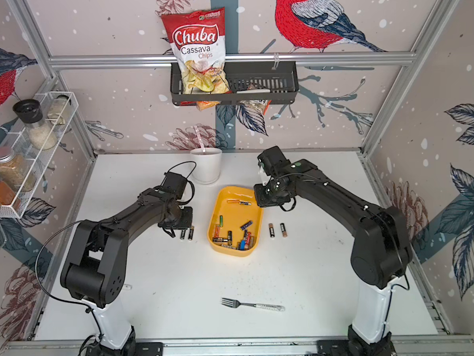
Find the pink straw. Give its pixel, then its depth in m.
(200, 142), 1.100 m
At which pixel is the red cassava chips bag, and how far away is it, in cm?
(202, 58), 86.0 cm
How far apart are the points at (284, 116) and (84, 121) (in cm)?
81.5
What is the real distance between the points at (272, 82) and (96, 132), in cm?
74.9
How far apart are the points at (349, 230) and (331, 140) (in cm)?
78.7
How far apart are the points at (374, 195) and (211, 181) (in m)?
0.620
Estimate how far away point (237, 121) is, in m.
1.194
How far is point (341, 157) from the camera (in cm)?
121.6
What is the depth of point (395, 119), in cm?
110.1
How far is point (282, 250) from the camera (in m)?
0.952
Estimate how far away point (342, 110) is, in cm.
116.4
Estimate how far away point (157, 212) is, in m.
0.658
